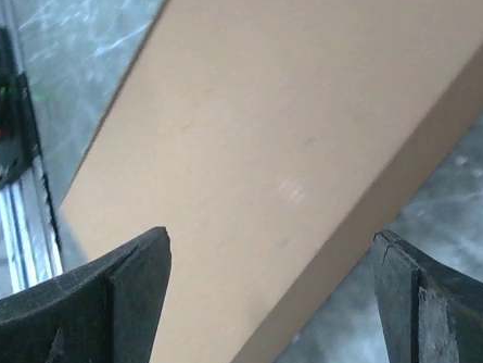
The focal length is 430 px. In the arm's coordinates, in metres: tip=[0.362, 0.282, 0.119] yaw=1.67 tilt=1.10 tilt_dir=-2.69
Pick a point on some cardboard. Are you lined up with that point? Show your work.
Cardboard: pixel (316, 63)
Spot straight below the gripper: (344, 233)
Gap right in the picture ≈ -0.012 m
Gap up in the picture ≈ 0.081 m
Picture right, in the arm's axes = (cos(yaw), sin(yaw)) = (cos(1.67), sin(1.67)) = (-0.099, 0.995)
Picture up, in the arm's axes = (-sin(yaw), cos(yaw)) = (-0.995, -0.099)
Move = gap right × picture right + gap up × picture up = -0.012 × (-0.099, 0.995) + 0.081 × (-0.995, -0.099) = (-0.079, -0.020) m
Target = tip + move = (0.362, 0.282) + (-0.079, -0.020) = (0.283, 0.262) m
Distance to move = √((-0.079)² + (-0.020)²) = 0.081 m
Lined up (within 0.02 m)? 0.081 ≥ 0.02, so no
